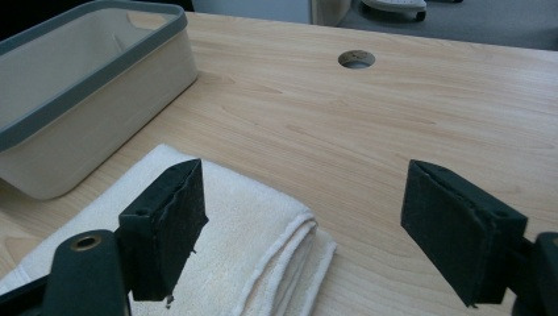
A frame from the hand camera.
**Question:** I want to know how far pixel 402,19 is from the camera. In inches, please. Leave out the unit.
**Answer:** 65.6

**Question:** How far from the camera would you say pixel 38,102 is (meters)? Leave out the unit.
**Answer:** 0.386

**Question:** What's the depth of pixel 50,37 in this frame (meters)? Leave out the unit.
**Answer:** 0.381

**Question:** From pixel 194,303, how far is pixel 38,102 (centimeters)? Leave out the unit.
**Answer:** 39.2

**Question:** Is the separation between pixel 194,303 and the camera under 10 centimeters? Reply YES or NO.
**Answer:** NO.

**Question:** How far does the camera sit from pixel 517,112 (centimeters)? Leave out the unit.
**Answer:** 28.6

